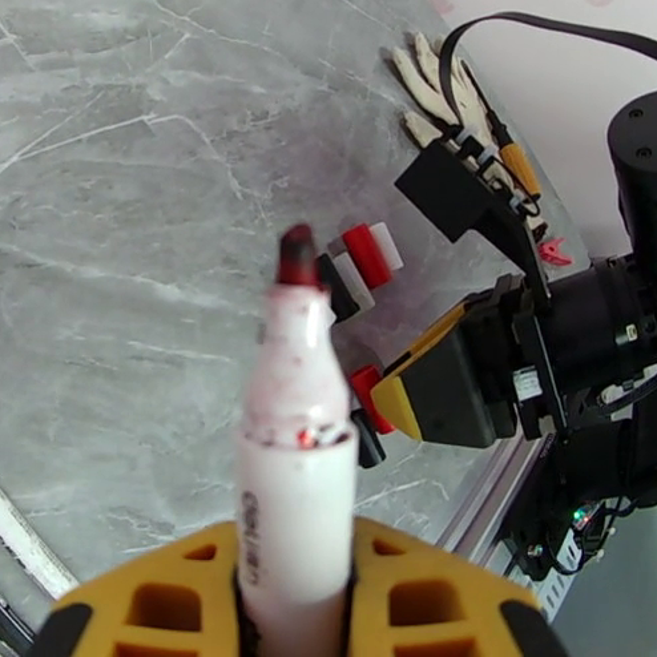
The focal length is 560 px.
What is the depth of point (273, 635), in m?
0.063
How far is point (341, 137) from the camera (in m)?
0.375
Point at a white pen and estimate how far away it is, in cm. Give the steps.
Position in the image: (298, 442)
Endpoints: (238, 440), (356, 442)
Size in the image = √((356 - 238)² + (442 - 440)²) = 118 px
Physical size ≈ 1.4 cm
Distance from the camera = focal length × physical size / size in the image = 560 × 1.4 / 118 = 6.6 cm
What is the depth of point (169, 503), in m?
0.231
